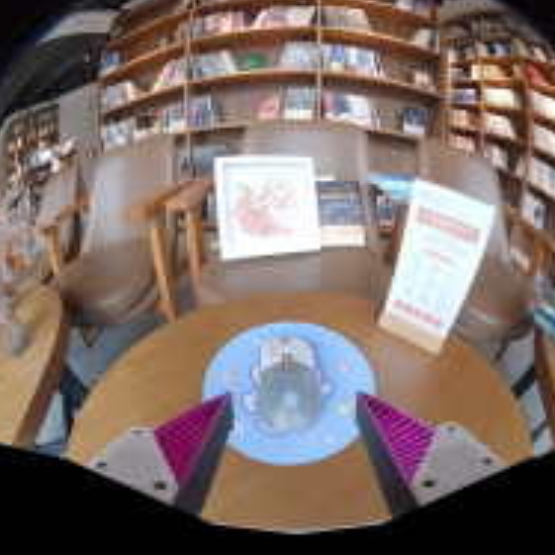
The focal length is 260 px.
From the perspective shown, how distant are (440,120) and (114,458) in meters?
2.093

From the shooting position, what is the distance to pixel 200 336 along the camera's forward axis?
34.9 cm

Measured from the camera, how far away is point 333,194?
2.572ft

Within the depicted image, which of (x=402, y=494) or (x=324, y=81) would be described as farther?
(x=324, y=81)

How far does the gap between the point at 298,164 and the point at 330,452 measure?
0.724 meters

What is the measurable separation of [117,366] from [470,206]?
0.486m

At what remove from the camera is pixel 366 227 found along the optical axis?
0.790 m

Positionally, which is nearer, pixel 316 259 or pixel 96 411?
pixel 96 411

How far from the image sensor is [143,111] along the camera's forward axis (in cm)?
157.8

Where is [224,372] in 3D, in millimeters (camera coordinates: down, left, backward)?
(114, 66, -296)

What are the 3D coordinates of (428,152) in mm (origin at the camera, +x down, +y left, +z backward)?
(-476, -541, -755)

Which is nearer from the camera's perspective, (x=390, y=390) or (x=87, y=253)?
(x=390, y=390)

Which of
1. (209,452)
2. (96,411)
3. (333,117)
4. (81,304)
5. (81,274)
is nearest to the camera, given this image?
(209,452)

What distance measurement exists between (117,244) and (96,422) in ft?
2.764

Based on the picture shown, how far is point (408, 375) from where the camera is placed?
28.0 centimetres

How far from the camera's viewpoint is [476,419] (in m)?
0.207

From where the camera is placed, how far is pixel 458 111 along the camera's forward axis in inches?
83.72

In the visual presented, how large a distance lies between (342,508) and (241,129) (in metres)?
2.078

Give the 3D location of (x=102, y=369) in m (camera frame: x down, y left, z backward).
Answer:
(0.368, 0.760, -0.865)

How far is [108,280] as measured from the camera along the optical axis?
26.09 inches

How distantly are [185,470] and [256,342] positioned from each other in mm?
266

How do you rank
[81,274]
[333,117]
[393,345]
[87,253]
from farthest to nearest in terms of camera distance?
[333,117], [87,253], [81,274], [393,345]

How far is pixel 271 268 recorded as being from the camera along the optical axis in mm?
664
